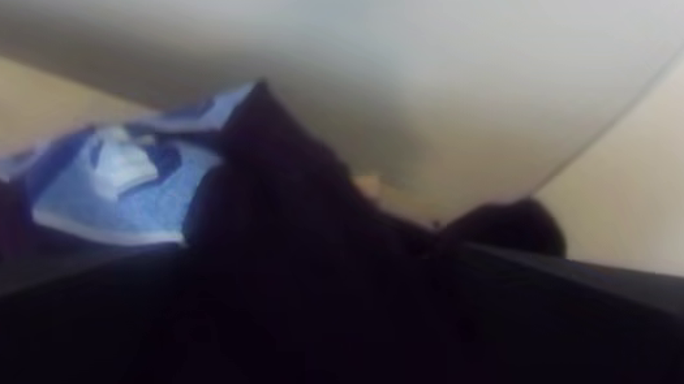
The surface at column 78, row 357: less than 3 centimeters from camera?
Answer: no
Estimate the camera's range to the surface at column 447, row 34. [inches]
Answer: 16.4
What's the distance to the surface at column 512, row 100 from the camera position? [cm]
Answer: 48.8
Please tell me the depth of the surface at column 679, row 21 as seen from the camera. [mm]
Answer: 369
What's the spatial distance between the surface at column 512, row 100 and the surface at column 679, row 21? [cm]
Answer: 23.1
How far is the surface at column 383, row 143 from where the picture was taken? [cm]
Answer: 55.9
